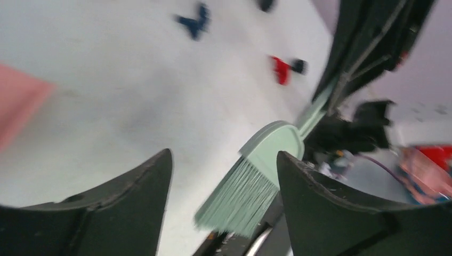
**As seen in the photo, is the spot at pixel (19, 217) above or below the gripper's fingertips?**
Below

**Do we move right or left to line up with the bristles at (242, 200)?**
Right

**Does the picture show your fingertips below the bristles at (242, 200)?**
No

